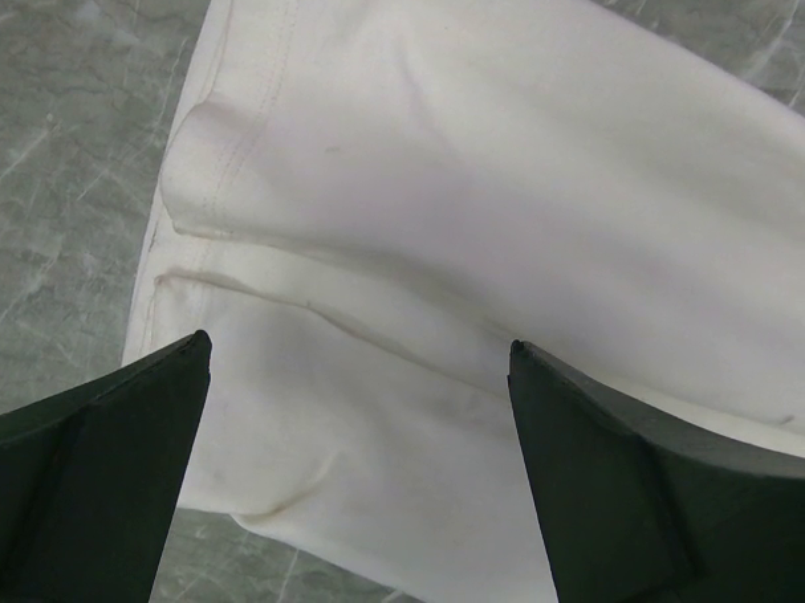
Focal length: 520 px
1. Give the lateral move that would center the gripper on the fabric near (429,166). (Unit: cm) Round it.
2 cm to the right
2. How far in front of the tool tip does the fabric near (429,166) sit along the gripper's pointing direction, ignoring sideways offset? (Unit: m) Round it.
0.07 m
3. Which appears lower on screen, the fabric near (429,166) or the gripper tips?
the gripper tips
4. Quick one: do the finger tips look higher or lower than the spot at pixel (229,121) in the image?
lower
